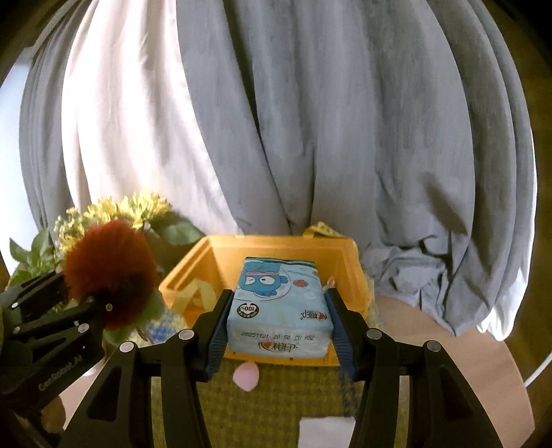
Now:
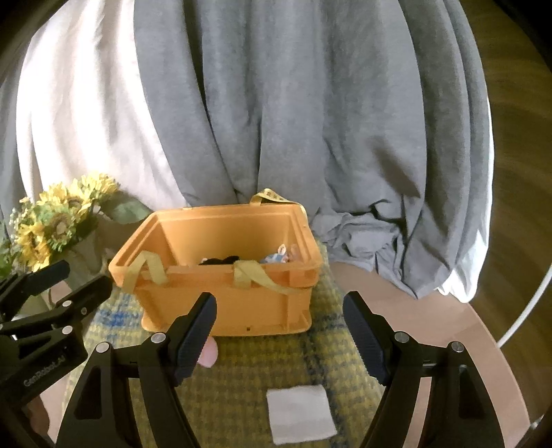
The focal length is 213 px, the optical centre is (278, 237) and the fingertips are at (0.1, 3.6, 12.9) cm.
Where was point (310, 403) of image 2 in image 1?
[339, 432]
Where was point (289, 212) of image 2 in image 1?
[341, 246]
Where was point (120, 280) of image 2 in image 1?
[170, 302]
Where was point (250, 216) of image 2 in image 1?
[302, 248]
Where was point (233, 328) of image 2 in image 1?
[276, 356]
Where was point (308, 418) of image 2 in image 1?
[335, 446]
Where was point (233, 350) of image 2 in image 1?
[273, 377]
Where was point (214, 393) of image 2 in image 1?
[248, 415]
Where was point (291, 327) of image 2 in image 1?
[333, 360]
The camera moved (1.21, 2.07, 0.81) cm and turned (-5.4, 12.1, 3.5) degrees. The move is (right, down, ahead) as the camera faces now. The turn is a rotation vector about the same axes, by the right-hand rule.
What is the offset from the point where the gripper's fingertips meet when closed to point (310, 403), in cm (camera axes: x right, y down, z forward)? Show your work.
Same point in image 1: (339, 432)
Lens distortion: too large to triangulate
Depth by eye ≈ 19.7 cm
Right of the camera ≈ 3.9 cm
Down from the camera ≈ 20.2 cm
From the fingertips = (right, down, depth) − fingertips = (3.9, 20.2, 19.7) − (0.1, 3.6, 12.9) = (3.8, 16.6, 6.8) cm
Is that point where the fingertips would close? no
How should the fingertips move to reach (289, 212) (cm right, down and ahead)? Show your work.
Same point in image 1: (341, 246)
Lens distortion: small
Corrected for the turn = (341, 246) rotated by (5.4, -12.1, -3.5) degrees = (294, 224)
Parallax in y = 224 − 212 = 12 px
Pixels from centre = 224 − 237 = -13 px
Depth = (focal length × move down − pixels from centre × move ahead) ÷ parallax = (213 × 2.07 − (-13) × 0.81) ÷ 12 = (440.91 − (-10.53)) ÷ 12 = 451.44 ÷ 12 = 37.6 cm
Right of the camera = (x − centre x) × depth ÷ focal length = (289 − 278) × 37.6 ÷ 213 = 1.9 cm
Down from the camera = (y − centre y) × depth ÷ focal length = (212 − 237) × 37.6 ÷ 213 = -4.4 cm
From the fingertips = (right, down, depth) − fingertips = (1.9, -4.4, 37.6) − (0.1, 3.6, 12.9) = (1.8, -8.0, 24.7) cm
Is that point where the fingertips would close? no
